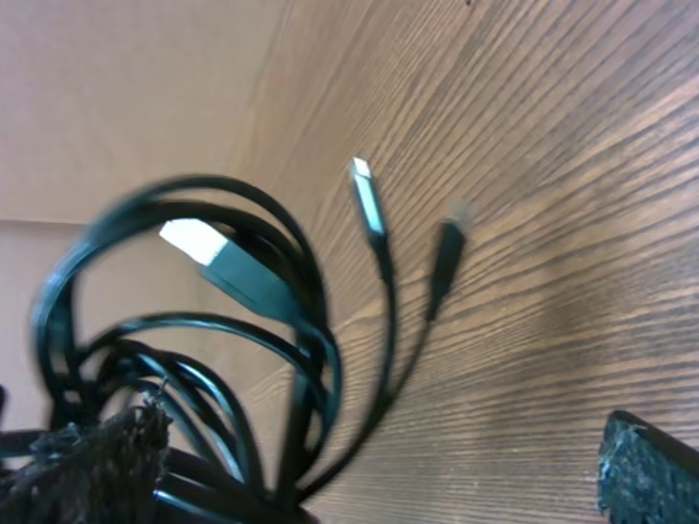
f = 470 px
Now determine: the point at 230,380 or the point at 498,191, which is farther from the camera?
The point at 230,380 is the more distant one.
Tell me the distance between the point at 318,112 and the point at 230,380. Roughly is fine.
Somewhere around 516 millimetres.
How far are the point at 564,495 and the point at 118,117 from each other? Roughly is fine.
698 millimetres or so.
